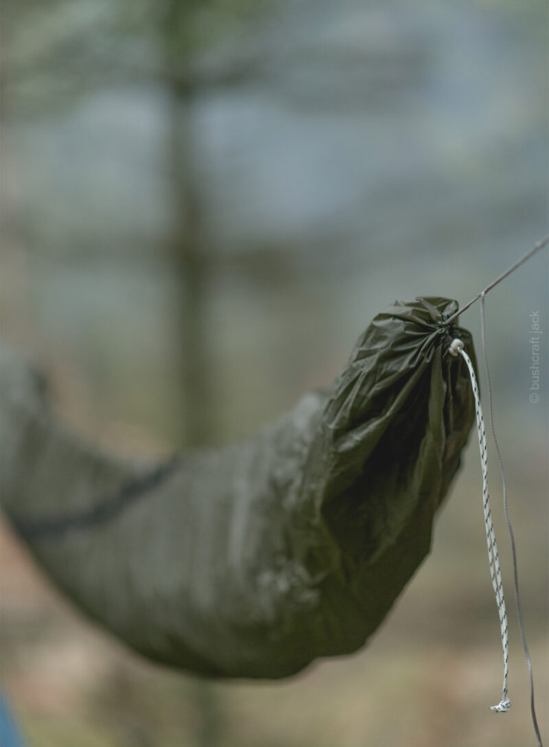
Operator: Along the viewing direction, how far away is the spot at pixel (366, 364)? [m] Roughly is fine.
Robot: Approximately 0.47 m
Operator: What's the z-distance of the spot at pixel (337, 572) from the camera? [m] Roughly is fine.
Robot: Approximately 0.55 m
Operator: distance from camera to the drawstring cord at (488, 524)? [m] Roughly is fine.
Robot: Approximately 0.43 m
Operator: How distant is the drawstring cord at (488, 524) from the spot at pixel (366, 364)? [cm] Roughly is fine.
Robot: Approximately 10 cm
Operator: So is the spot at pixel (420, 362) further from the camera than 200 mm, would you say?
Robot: Yep
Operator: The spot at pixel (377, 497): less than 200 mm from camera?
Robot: Nope
